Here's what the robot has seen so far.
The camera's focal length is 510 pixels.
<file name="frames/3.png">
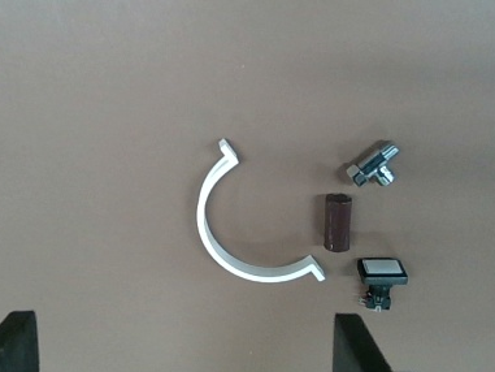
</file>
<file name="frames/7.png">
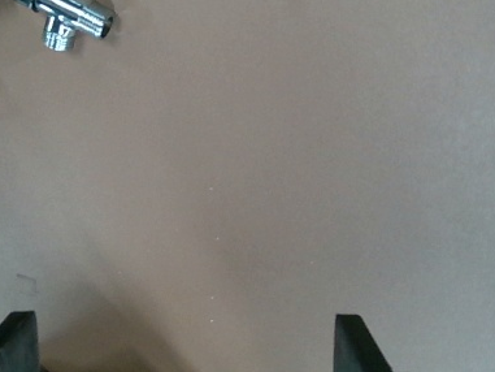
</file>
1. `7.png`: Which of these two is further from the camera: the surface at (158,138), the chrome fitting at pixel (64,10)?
In terms of distance to the camera, between the surface at (158,138) and the chrome fitting at pixel (64,10) the larger belongs to the surface at (158,138).
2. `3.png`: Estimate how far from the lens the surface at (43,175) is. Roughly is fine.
Seen from the camera, the surface at (43,175) lies at a depth of 57 centimetres.
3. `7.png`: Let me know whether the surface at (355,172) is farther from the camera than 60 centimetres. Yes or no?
No
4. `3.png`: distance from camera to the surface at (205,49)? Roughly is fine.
The distance from the camera to the surface at (205,49) comes out to 53 centimetres.
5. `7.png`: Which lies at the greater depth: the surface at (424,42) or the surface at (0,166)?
Between the surface at (424,42) and the surface at (0,166), the object deeper in the scene is the surface at (0,166).
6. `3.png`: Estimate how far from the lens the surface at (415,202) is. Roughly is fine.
In camera coordinates, the surface at (415,202) has a depth of 59 centimetres.
